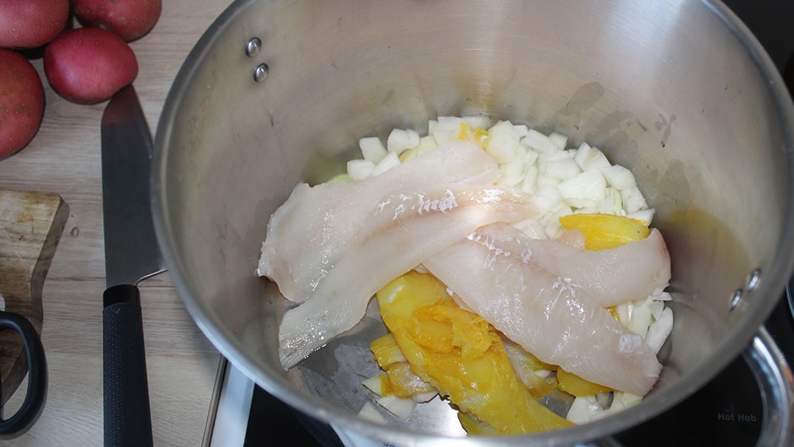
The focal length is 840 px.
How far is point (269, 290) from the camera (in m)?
0.572
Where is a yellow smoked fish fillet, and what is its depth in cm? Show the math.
Location: (459, 356)
Opposite edges: (388, 284), (542, 430)
Span in pixels = √((542 - 388)² + (430 - 284)²) = 212 px
Physical span ≈ 13.1 cm
Distance from the camera = focal length × physical span / span in pixels = 840 × 13.1 / 212 = 51.9 cm
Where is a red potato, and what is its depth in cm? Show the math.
Location: (89, 65)
Opposite edges: (45, 65), (137, 65)
Span in pixels = 137 - 45 = 92 px
Physical span ≈ 6.5 cm
Distance from the camera = focal length × physical span / span in pixels = 840 × 6.5 / 92 = 59.3 cm
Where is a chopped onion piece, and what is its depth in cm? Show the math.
Location: (584, 186)
Opposite edges: (559, 189), (606, 184)
Span in pixels = √((606 - 559)² + (189 - 184)²) = 47 px
Physical span ≈ 3.3 cm
Distance from the camera = focal length × physical span / span in pixels = 840 × 3.3 / 47 = 59.0 cm
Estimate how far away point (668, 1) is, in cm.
50.3
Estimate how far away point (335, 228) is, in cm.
56.0
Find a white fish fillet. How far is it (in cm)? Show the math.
Location: (393, 256)
Opposite edges: (279, 339), (498, 187)
Span in pixels = √((498 - 279)² + (339 - 187)²) = 267 px
Physical span ≈ 17.4 cm
Distance from the camera = focal length × physical span / span in pixels = 840 × 17.4 / 267 = 54.7 cm
